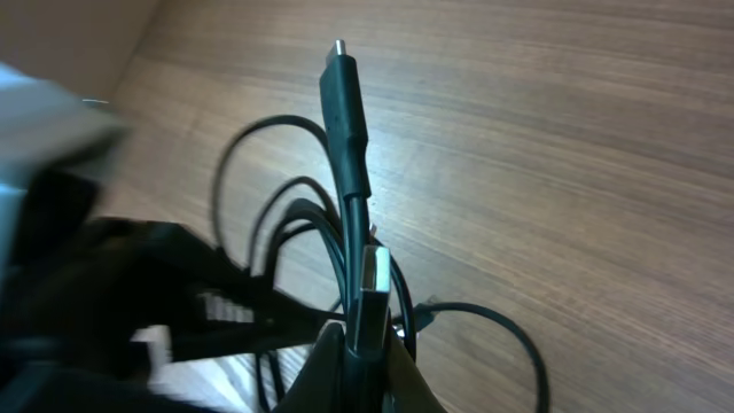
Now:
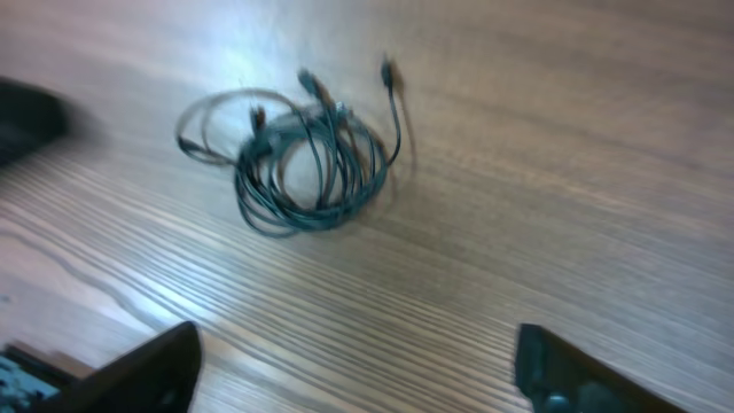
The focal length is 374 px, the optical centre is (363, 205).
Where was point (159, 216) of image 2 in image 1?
hidden
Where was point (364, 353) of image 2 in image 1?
out of view
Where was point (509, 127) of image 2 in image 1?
[639, 285]
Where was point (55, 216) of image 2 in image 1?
hidden
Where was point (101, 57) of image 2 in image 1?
[264, 168]
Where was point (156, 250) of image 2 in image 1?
hidden
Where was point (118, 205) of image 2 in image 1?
hidden
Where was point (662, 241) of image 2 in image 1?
out of view
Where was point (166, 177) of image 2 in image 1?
[295, 275]
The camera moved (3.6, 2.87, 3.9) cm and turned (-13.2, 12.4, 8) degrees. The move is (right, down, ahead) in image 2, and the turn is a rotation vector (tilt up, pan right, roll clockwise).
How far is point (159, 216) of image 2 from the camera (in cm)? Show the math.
Match in image 1: hidden, so can't triangulate
Depth by eye ≈ 39.2 cm
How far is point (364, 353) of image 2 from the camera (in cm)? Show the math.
Match in image 1: out of view, so can't triangulate
Depth by eye ≈ 34.9 cm
